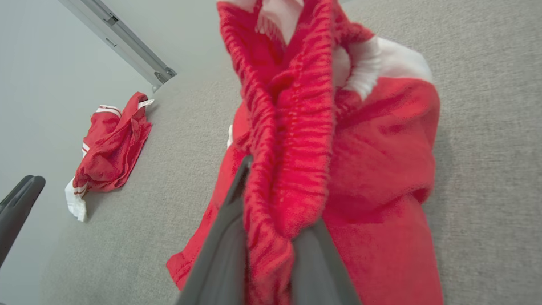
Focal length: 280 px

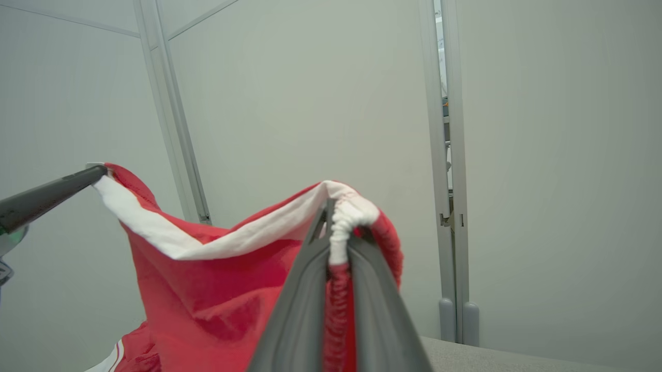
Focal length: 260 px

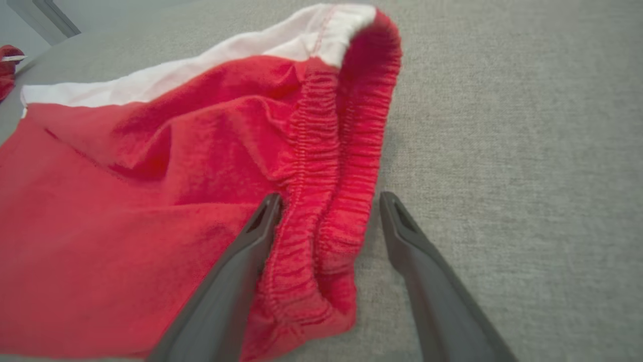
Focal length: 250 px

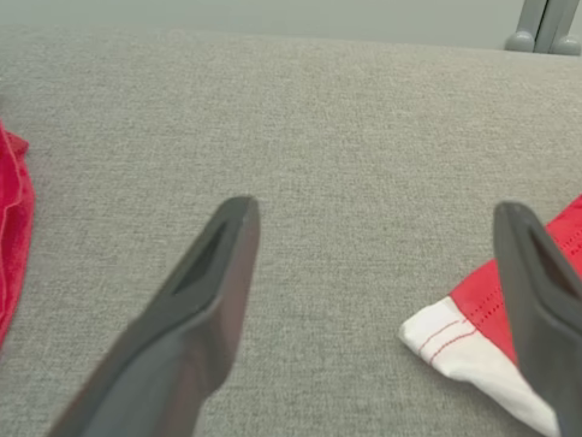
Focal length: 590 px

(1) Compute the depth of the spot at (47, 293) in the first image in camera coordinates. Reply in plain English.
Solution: The camera is separated from the spot at (47, 293) in the first image by 39.9 centimetres.
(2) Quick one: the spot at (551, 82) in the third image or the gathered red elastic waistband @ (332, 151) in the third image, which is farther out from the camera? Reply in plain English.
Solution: Of the gathered red elastic waistband @ (332, 151) in the third image and the spot at (551, 82) in the third image, the one with the larger depth is the spot at (551, 82) in the third image.
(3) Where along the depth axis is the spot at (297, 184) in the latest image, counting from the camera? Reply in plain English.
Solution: The spot at (297, 184) in the latest image lies at roughly 27.5 centimetres from the camera.
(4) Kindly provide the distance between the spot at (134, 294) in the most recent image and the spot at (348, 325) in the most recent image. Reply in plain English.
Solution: In the real scene, the spot at (134, 294) in the most recent image and the spot at (348, 325) in the most recent image are separated by 8.0 centimetres, point to point.
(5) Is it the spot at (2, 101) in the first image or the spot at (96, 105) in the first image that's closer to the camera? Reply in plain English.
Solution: In the depth comparison of the spot at (2, 101) in the first image and the spot at (96, 105) in the first image, the closer one is the spot at (2, 101) in the first image.
